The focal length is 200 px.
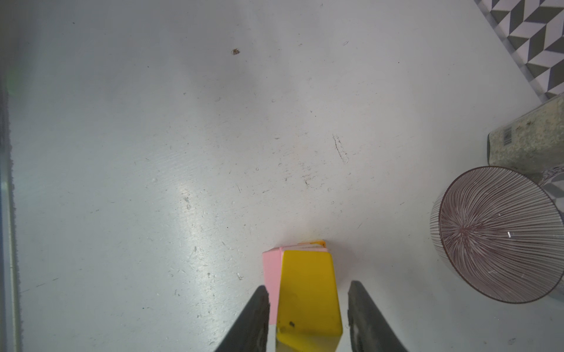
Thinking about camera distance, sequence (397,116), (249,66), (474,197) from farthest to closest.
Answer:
(249,66), (397,116), (474,197)

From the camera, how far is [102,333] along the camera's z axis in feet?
0.71

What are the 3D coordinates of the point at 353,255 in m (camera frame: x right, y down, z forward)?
(0.059, 0.076, 0.231)

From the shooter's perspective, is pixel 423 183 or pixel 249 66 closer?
pixel 423 183

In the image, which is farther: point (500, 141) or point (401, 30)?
point (401, 30)

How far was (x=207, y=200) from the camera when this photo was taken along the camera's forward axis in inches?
9.76

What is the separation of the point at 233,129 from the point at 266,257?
171mm

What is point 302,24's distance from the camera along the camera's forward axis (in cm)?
30.9

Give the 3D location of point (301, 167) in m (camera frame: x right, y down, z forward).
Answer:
(-0.001, -0.023, 0.256)

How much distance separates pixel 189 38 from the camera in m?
0.31

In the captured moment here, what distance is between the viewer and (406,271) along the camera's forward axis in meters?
0.23

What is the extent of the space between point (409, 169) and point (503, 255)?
0.12 meters

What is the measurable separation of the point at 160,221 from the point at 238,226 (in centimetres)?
9.8

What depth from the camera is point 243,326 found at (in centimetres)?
6.4

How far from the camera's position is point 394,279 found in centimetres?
22.4

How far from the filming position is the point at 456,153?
0.843 ft

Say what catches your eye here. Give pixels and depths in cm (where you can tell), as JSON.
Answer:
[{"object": "yellow block", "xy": [307, 298], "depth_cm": 8.3}, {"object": "ribbed glass bowl", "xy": [500, 235]}]

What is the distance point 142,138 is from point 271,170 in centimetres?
18.5
